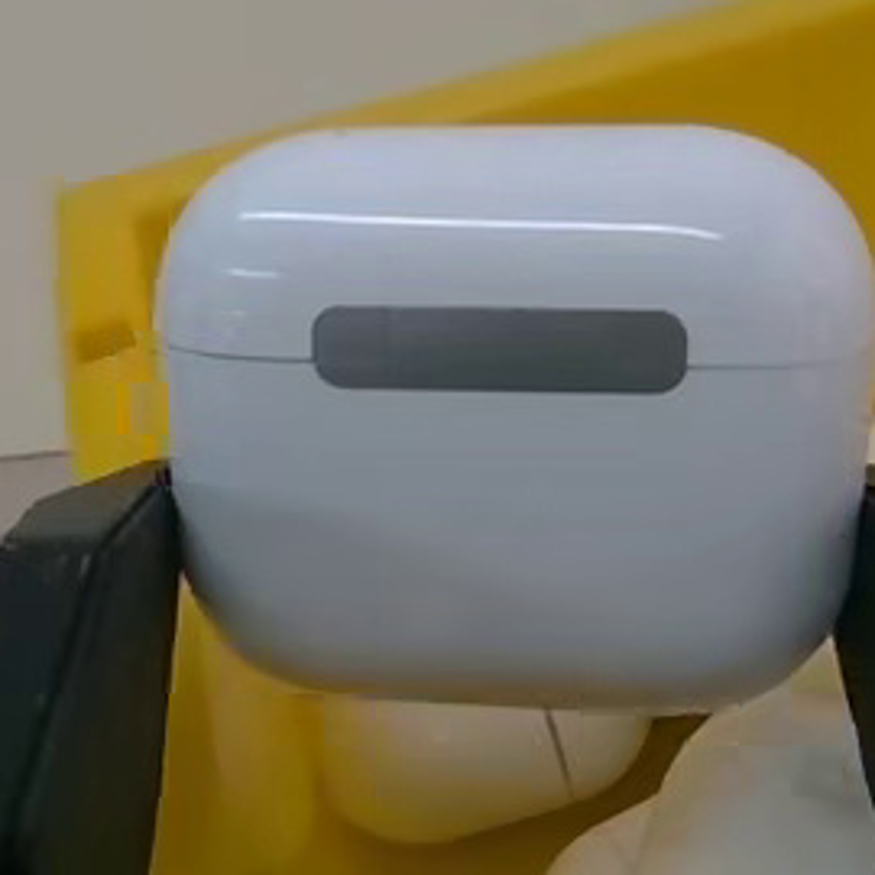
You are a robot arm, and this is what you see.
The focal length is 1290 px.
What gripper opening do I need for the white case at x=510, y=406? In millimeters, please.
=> 49 mm
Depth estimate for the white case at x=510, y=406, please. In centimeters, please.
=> 8.5 cm
